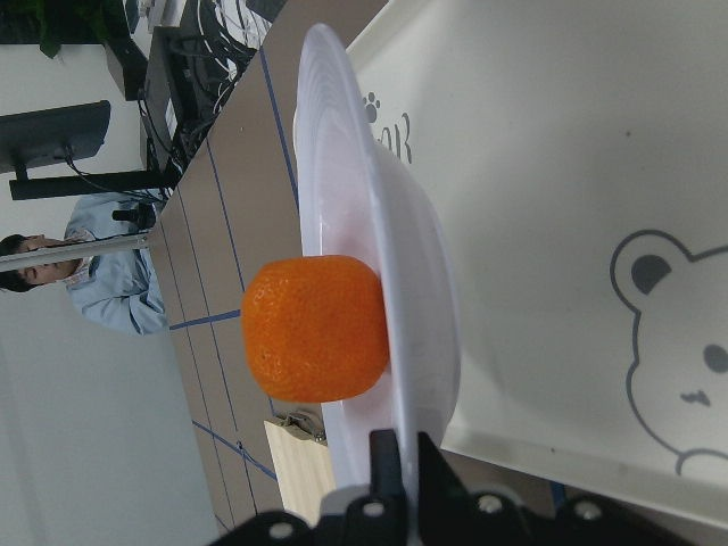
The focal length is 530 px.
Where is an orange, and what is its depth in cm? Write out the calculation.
Pixel: (316, 328)
Edges: (306, 256), (322, 402)
Size in the image = √((322 - 306)² + (402 - 256)²) = 147 px
Physical size ≈ 4.6 cm
Distance = focal length · physical size / size in the image = 530 · 4.6 / 147 = 16.6 cm
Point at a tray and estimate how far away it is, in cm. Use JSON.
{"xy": [546, 171], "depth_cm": 23.6}
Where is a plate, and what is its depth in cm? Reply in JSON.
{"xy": [400, 262], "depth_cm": 13.5}
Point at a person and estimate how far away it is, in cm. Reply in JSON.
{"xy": [68, 274], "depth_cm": 177.0}
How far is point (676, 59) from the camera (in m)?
0.18
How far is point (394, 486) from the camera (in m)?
0.12
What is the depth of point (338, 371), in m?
0.16
